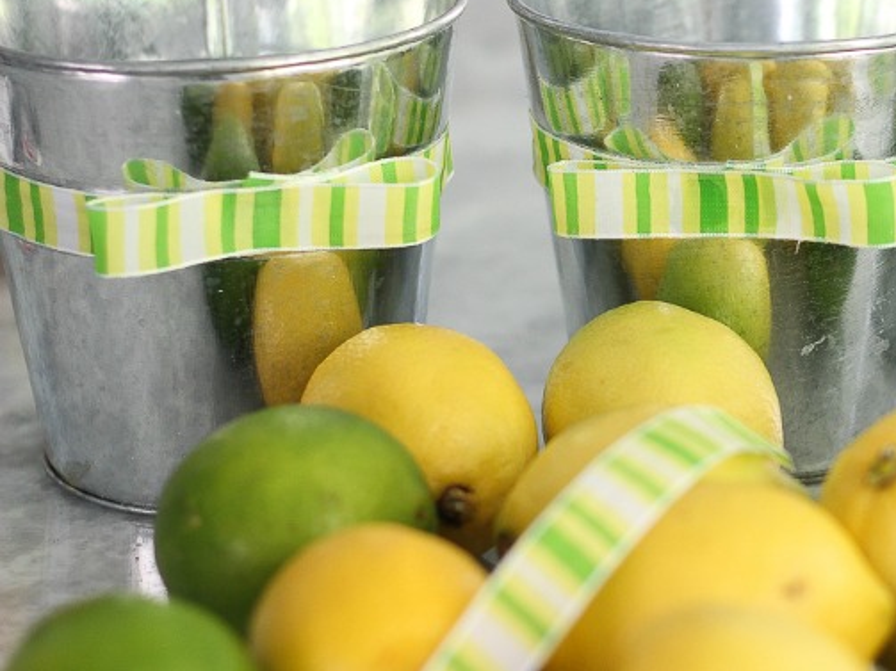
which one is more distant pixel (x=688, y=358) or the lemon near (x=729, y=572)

pixel (x=688, y=358)

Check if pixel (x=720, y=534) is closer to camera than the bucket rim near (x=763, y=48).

yep

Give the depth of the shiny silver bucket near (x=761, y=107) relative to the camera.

67.6 centimetres

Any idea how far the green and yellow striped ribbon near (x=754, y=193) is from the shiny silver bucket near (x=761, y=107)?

2.2 centimetres

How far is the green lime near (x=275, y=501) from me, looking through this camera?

59.9 centimetres

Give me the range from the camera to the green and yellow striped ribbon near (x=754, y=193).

68.1 centimetres

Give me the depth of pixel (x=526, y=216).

94.0 centimetres

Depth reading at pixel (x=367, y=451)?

61.4 centimetres

